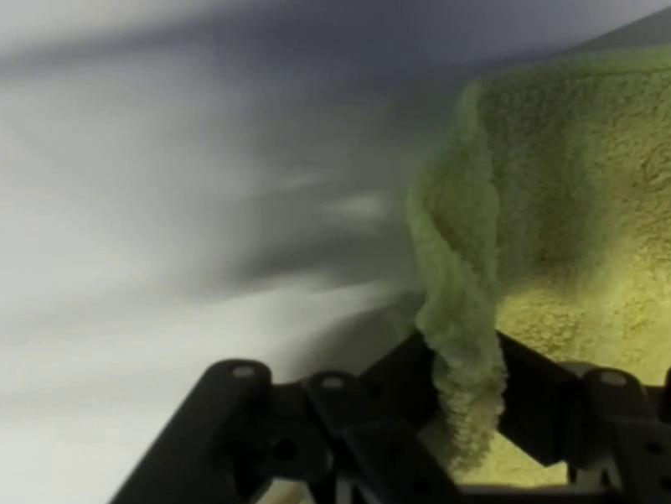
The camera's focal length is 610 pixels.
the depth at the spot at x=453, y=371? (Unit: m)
around 0.136 meters
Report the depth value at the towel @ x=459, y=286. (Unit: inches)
around 5.5 inches
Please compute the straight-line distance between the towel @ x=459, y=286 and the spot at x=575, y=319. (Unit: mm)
around 50 millimeters
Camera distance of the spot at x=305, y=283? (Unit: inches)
around 6.7 inches
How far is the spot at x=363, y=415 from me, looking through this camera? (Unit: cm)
around 11.2 centimeters
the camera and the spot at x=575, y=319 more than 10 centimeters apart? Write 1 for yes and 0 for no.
1
